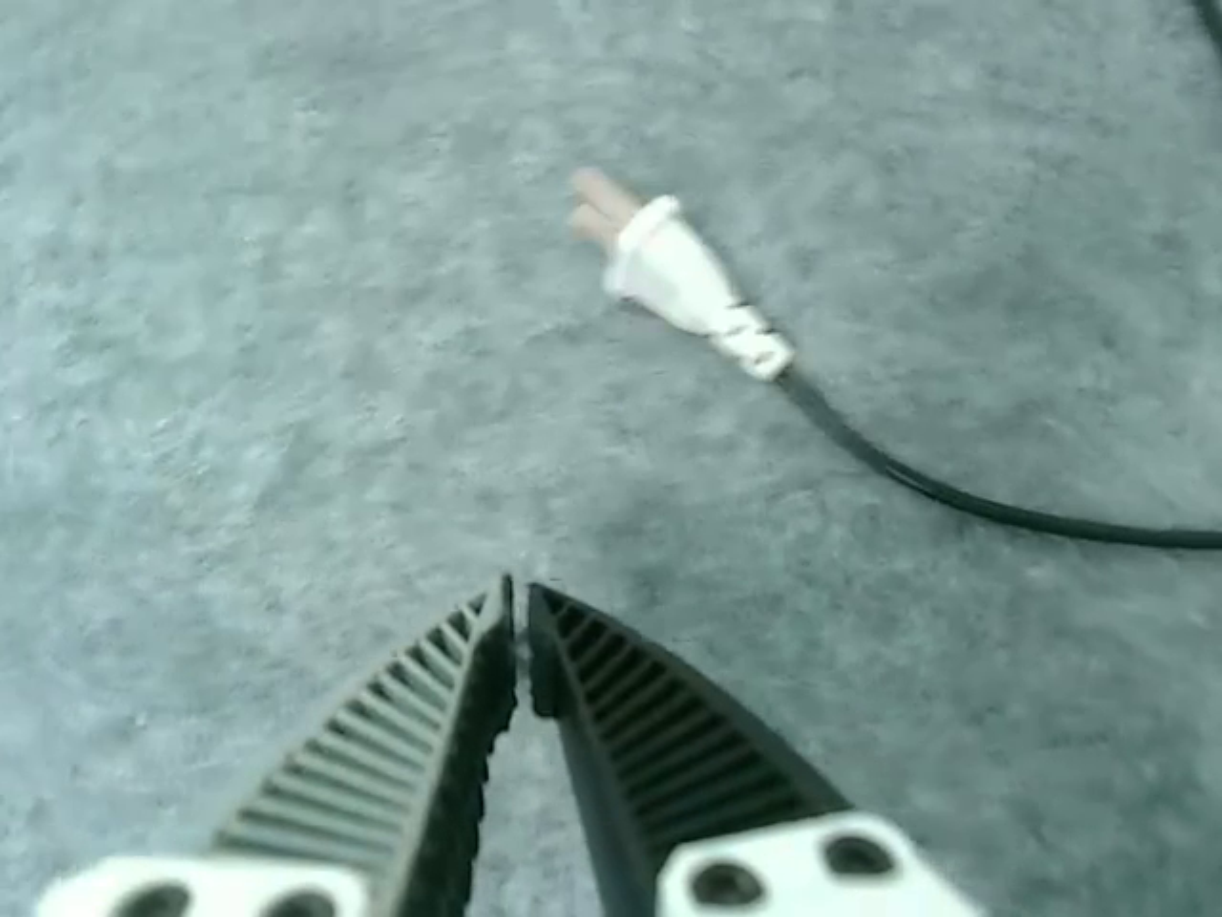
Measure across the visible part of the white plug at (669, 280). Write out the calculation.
Actual size ~ 4.3 cm
Opposite edges: (582, 170), (728, 354)
Size in the image = sqrt((728 - 582)**2 + (354 - 170)**2) = 235 px
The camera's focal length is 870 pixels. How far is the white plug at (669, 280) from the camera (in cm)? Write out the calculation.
Distance = focal length * actual size / size in the image = 870 * 4.3 / 235 = 15.9 cm
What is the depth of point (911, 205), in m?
0.169
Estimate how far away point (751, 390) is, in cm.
16.3
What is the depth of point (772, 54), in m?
0.179
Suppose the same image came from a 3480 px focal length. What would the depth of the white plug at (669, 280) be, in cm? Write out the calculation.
Distance = focal length * actual size / size in the image = 3480 * 4.3 / 235 = 63.7 cm
